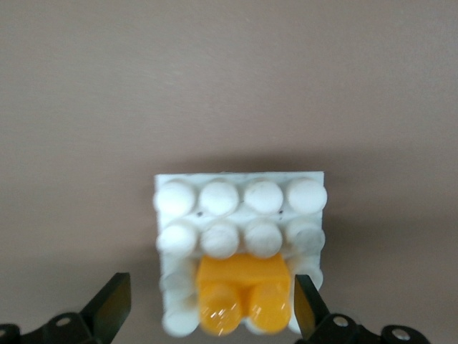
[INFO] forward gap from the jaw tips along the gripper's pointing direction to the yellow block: 2.0 cm.
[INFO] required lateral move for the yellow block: Right.
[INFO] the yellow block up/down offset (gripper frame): Down by 1.4 cm.
